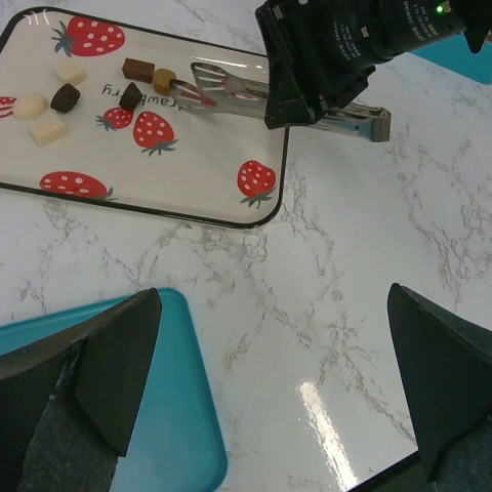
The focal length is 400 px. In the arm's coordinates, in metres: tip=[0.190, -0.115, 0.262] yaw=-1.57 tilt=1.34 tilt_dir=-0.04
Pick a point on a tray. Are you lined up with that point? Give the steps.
Tray: at (175, 455)
Going straight down, the gripper lands at: (225, 386)
Error right in the image ≈ -0.040 m
Error up in the image ≈ -0.058 m
Image right, in the arm's axes = (cos(yaw), sin(yaw)) = (cos(-1.57), sin(-1.57)) = (0.001, -1.000)
Image up, in the arm's axes = (-sin(yaw), cos(yaw)) = (1.000, 0.001)
Move = error right * image right + error up * image up = -0.040 * (0.001, -1.000) + (-0.058) * (1.000, 0.001) = (-0.058, 0.040) m
New position = tip + move = (0.190, -0.115) + (-0.058, 0.040) = (0.132, -0.075) m
Length of the move = sqrt((-0.058)^2 + 0.040^2) = 0.070 m
Lined up (within 0.02 m)? 0.070 >= 0.02, so no
